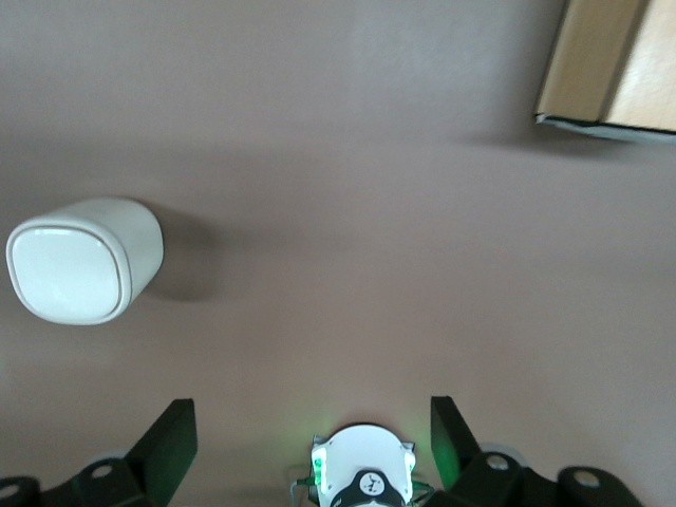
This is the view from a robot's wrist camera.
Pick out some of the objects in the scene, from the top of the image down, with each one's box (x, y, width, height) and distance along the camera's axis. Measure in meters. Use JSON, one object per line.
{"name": "brown cardboard box", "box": [536, 0, 140, 142], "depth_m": 0.393}
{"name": "white plastic container", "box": [6, 198, 158, 126], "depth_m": 0.454}

